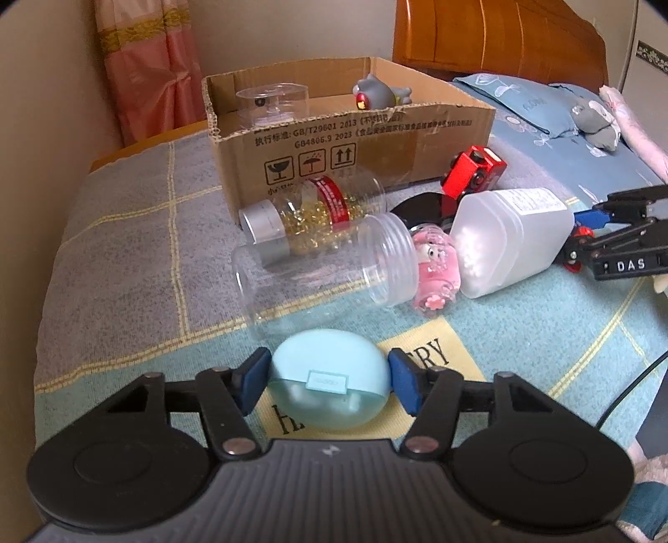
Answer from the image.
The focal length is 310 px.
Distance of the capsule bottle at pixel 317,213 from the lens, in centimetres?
approx. 18.6 centimetres
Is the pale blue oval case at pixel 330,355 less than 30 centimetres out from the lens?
yes
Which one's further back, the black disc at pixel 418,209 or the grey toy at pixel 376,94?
the grey toy
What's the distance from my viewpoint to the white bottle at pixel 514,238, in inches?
approx. 5.9 inches
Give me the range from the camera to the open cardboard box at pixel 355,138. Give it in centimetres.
approx. 20.5 centimetres
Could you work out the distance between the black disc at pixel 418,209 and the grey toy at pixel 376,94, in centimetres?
approx. 15.1 centimetres
